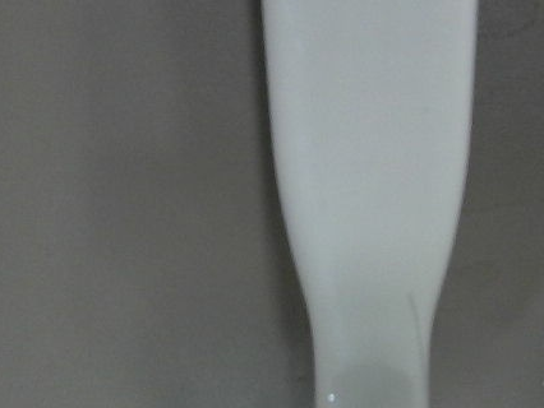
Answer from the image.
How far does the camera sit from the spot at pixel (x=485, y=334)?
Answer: 17.4 cm
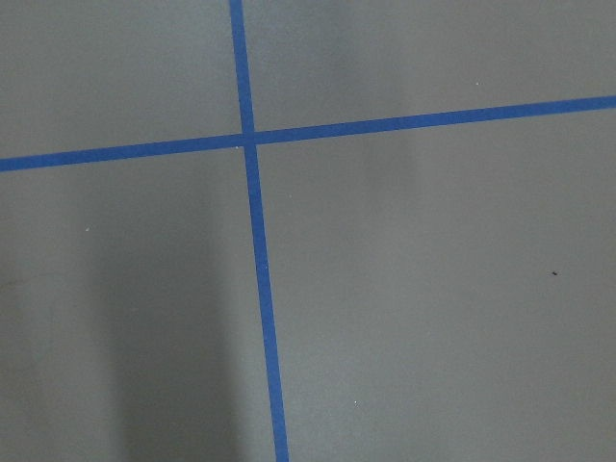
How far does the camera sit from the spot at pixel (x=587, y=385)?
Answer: 35.6 cm
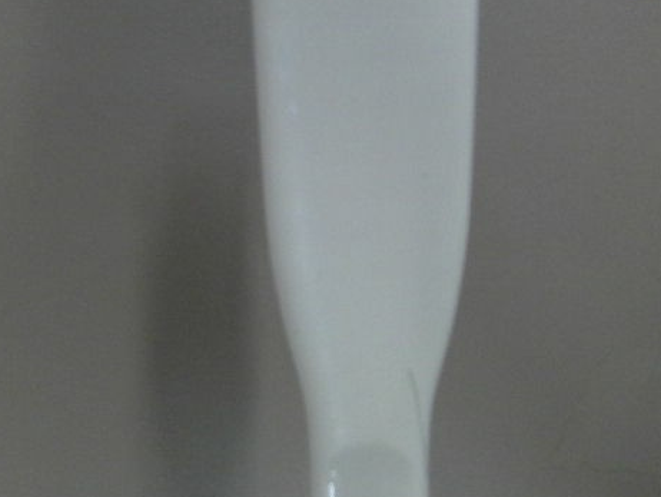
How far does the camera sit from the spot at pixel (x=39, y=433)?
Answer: 33.7 cm
